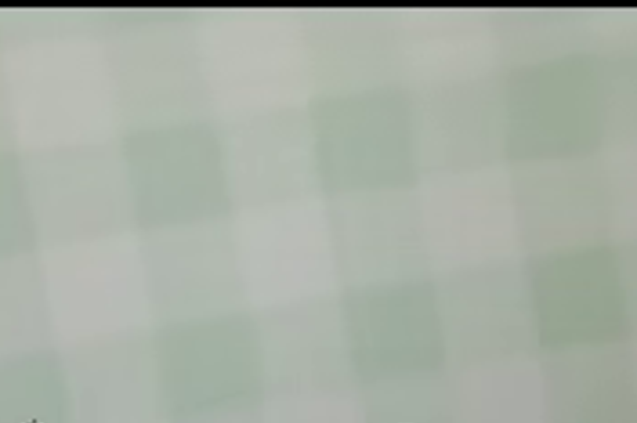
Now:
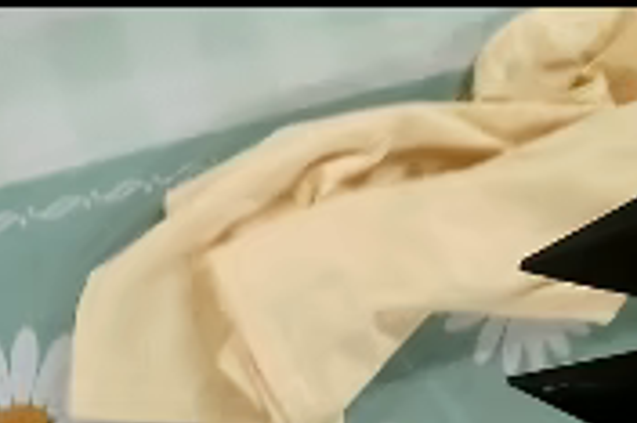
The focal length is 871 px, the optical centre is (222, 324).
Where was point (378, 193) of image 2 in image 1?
out of view
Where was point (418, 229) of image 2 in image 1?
out of view
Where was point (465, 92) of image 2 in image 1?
out of view
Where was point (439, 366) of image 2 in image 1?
out of view
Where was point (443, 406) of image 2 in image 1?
out of view
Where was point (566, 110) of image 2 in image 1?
out of view
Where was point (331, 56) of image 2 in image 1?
out of view
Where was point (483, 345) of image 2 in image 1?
out of view
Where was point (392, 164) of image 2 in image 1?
out of view
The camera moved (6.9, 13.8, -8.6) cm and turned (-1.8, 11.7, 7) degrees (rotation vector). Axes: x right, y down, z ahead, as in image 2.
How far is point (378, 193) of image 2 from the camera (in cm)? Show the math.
In image 1: out of view, so can't triangulate
Depth ≈ 48.3 cm
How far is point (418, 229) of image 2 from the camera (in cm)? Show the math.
In image 1: out of view, so can't triangulate
Depth ≈ 48.2 cm
